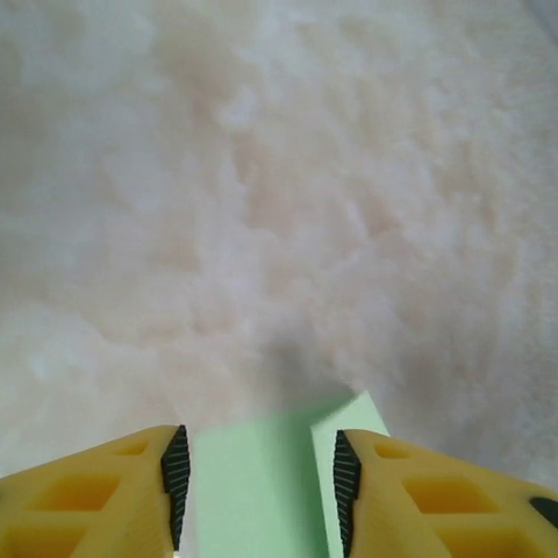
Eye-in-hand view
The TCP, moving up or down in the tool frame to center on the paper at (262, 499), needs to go 3.8 in down.
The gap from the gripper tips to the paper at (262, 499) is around 4.5 in.
